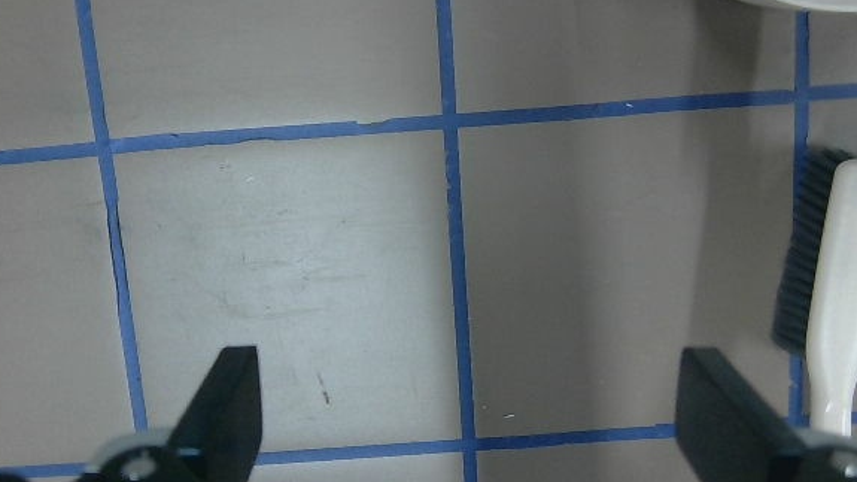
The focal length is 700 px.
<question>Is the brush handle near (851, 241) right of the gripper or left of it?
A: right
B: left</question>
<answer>A</answer>
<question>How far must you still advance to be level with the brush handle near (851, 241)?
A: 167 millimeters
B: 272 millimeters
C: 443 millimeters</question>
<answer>B</answer>
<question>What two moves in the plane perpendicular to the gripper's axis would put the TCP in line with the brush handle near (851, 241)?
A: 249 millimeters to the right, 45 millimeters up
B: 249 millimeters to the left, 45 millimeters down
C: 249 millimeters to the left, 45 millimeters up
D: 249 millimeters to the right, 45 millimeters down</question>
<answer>D</answer>
